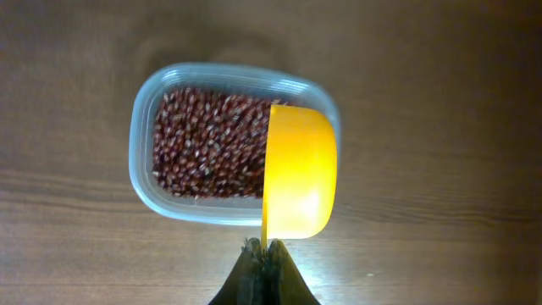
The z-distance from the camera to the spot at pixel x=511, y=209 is 37.2 centimetres.
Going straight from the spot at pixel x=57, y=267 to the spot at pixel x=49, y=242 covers 2.4 centimetres.
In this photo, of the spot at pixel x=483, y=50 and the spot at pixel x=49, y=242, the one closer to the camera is the spot at pixel x=49, y=242.
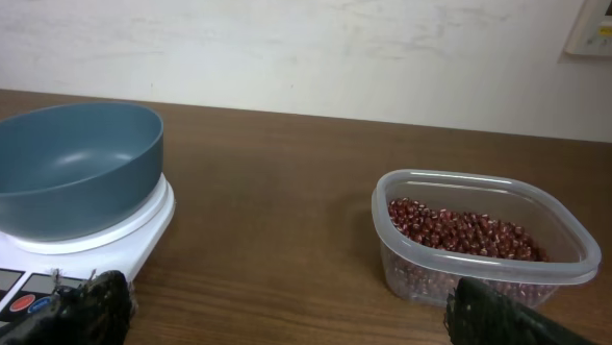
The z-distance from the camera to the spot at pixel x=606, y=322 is 28.8 centimetres.
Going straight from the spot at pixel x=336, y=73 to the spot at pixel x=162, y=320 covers 45.4 centimetres.
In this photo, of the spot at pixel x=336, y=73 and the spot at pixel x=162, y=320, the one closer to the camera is the spot at pixel x=162, y=320.
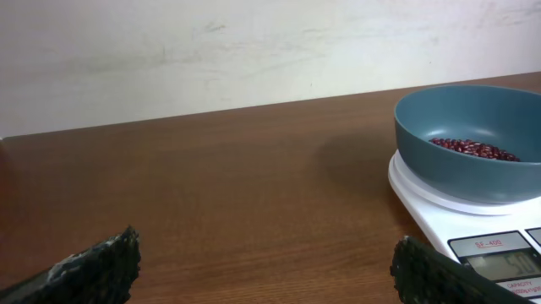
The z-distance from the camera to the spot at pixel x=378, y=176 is 37.0 centimetres.
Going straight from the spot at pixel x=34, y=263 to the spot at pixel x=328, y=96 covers 55.9 centimetres.
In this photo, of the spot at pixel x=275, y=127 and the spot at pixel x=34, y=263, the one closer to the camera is the spot at pixel x=34, y=263.
